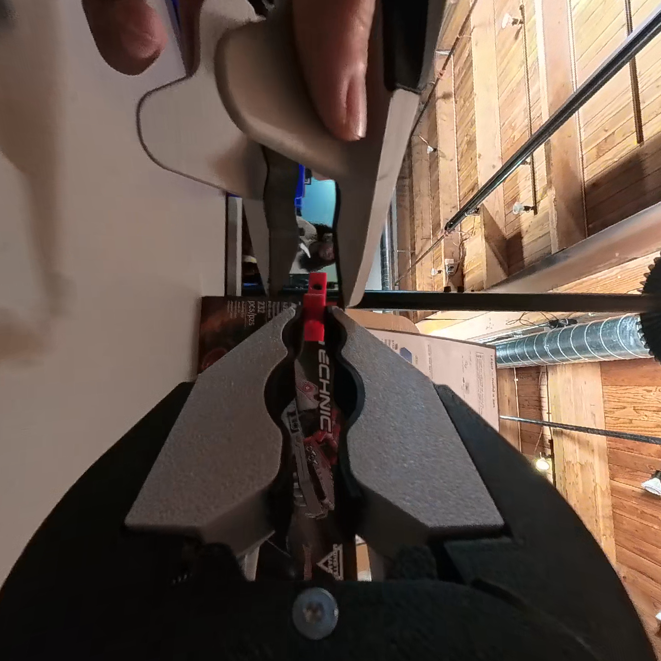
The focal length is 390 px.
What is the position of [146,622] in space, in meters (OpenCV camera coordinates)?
(-0.023, 0.037, 0.046)

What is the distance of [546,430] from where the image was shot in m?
4.021

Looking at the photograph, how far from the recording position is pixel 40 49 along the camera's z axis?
132mm

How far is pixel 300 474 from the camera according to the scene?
1.084 ft

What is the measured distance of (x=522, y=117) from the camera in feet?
15.127

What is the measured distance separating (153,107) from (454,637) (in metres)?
0.147

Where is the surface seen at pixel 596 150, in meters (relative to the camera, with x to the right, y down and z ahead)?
(2.295, -1.555, 3.527)

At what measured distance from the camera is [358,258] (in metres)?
0.125

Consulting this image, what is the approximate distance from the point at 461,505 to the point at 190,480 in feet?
0.159

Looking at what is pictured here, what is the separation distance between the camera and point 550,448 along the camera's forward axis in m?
3.959

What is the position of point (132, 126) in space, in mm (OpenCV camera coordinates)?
(-109, -111, 211)

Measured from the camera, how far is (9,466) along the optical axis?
0.111 meters

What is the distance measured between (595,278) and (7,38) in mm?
3307

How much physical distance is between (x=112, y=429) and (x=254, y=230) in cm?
11.7

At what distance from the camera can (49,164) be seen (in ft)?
0.443

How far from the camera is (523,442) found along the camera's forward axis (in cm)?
439.6

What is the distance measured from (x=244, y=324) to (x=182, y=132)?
250 mm

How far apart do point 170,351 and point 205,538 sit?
0.233m
